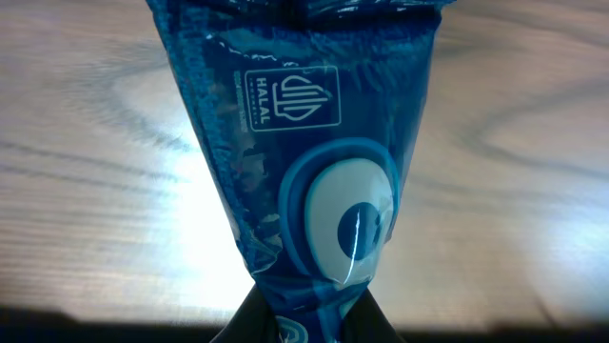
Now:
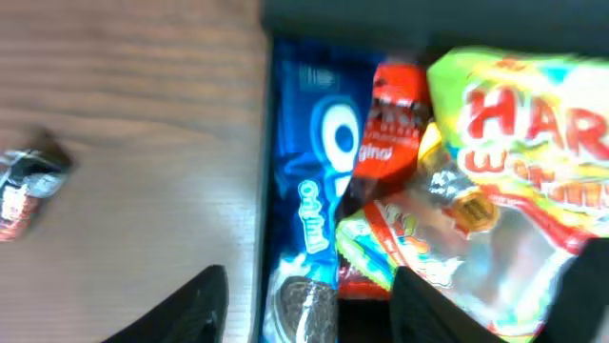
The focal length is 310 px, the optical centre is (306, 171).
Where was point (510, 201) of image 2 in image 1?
out of view
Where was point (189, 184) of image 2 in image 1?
out of view
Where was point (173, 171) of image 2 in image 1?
out of view
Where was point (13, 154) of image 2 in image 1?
out of view
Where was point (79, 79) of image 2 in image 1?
out of view
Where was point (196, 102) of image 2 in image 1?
out of view
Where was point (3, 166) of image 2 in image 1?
out of view
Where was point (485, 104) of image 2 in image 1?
out of view
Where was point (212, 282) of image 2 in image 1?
on the gripper
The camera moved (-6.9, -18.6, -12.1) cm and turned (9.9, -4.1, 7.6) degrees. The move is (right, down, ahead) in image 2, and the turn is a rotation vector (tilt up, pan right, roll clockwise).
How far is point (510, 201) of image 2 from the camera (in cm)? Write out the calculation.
Same point in image 1: out of view, so can't triangulate
Depth by eye ≈ 14.0 cm
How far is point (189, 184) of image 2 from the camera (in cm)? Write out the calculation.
Same point in image 1: out of view, so can't triangulate
Depth by eye ≈ 22.2 cm
